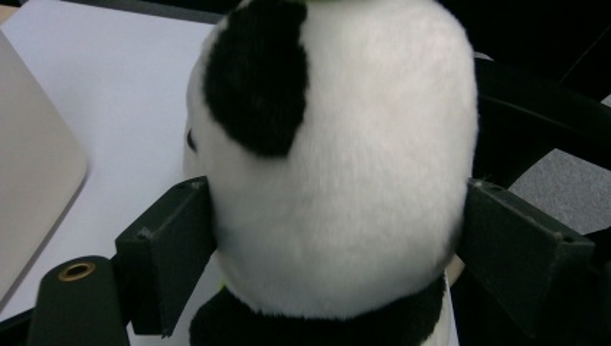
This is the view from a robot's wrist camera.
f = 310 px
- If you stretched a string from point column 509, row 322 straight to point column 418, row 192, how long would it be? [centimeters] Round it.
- 31 cm.
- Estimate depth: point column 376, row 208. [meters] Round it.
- 0.07 m.
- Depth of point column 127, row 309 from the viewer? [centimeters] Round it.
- 6 cm.
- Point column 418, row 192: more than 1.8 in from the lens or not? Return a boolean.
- True
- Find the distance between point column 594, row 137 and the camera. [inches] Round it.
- 13 in.
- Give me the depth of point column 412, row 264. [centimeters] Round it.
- 7 cm.
